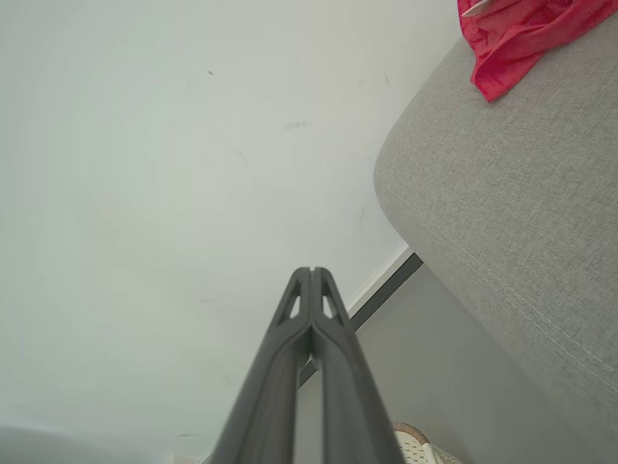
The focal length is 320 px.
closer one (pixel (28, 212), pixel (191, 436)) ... Pixel (28, 212).
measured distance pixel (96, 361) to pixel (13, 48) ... 67 cm.
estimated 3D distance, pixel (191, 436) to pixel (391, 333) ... 71 cm.
